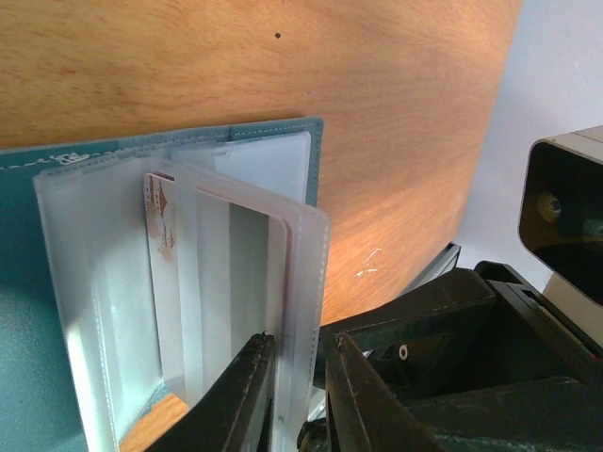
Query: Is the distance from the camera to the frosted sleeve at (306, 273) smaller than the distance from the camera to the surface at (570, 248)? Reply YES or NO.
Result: YES
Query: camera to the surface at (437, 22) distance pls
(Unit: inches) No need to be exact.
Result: Depth: 11 in.
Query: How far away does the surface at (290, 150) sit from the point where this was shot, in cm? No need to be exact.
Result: Approximately 16 cm.
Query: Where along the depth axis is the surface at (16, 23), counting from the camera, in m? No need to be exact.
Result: 0.08 m.
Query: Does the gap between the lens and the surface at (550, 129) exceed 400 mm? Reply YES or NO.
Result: YES
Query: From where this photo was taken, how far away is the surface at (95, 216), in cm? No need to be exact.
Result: Depth: 10 cm.
